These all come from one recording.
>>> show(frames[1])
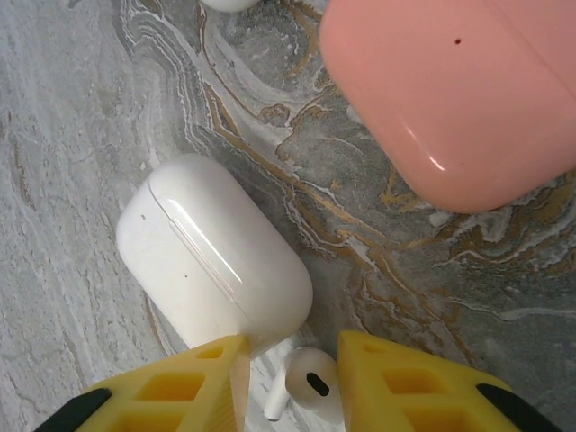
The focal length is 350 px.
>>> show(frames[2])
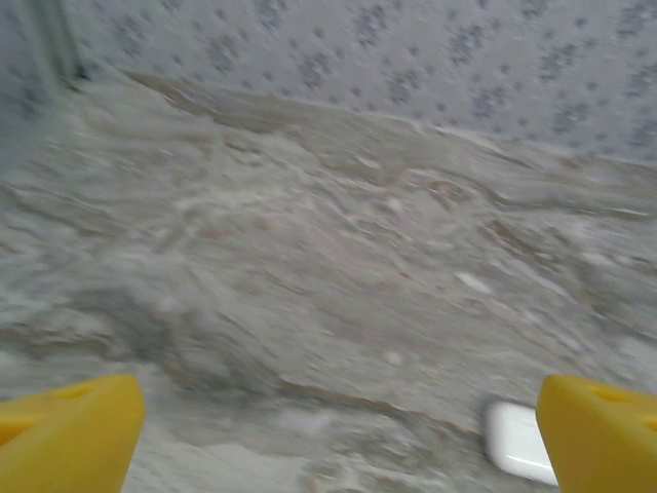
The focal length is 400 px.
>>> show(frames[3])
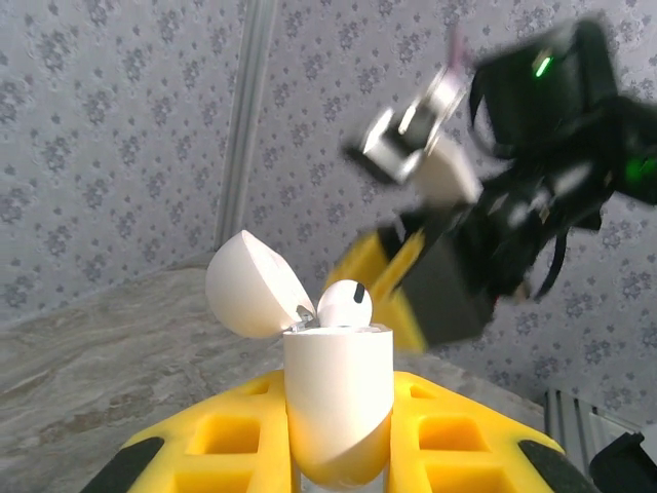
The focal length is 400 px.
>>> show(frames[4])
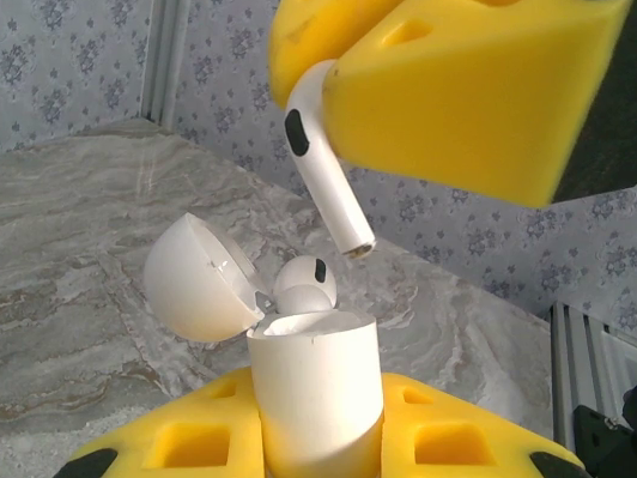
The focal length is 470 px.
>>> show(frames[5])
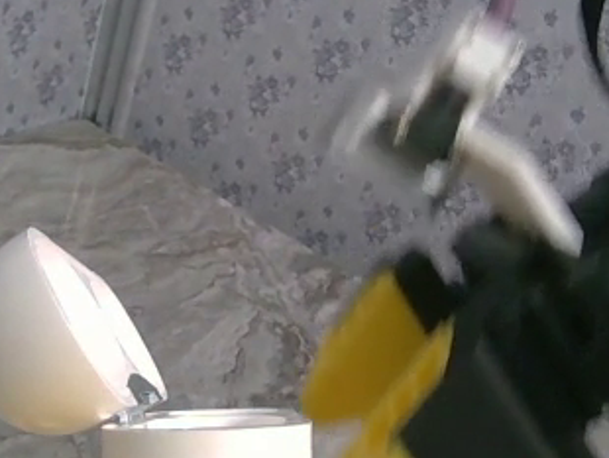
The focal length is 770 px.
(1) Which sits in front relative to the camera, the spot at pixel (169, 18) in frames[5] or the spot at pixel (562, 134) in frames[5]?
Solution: The spot at pixel (562, 134) in frames[5].
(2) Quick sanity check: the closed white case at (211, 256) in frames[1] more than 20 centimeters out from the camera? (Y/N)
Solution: N.
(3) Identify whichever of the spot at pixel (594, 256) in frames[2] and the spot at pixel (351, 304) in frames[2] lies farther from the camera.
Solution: The spot at pixel (594, 256) in frames[2].
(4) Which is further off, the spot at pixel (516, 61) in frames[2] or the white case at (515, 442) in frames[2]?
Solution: The spot at pixel (516, 61) in frames[2].
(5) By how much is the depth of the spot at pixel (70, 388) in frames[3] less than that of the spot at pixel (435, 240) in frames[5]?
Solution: 32.6 centimeters.
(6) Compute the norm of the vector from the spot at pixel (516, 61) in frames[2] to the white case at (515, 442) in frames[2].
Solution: 43.5 centimeters.
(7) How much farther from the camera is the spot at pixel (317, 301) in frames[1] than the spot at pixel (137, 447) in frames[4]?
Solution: 4.0 centimeters.
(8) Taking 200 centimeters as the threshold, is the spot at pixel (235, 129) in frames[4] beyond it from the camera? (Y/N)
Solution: N.
